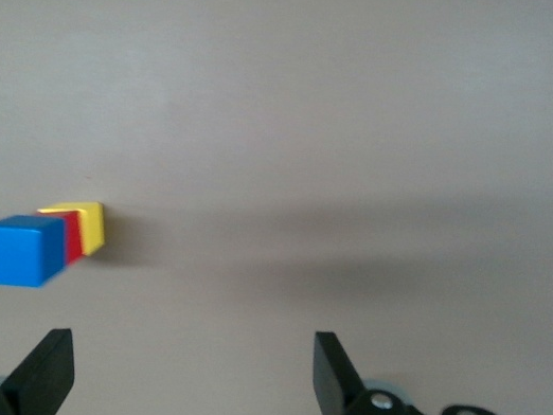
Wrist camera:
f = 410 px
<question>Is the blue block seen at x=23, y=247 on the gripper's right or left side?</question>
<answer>Left</answer>
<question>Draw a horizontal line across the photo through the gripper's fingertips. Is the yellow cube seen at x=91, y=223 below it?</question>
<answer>No</answer>
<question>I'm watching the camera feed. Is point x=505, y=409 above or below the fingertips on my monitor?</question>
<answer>Below</answer>
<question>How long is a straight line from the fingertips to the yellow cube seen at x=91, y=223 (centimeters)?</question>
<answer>Approximately 30.1 cm</answer>
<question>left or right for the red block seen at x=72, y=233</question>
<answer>Left</answer>
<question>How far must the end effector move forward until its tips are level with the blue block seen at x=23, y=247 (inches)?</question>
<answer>Approximately 6.4 in</answer>
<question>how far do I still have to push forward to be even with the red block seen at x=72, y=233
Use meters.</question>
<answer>Approximately 0.223 m</answer>
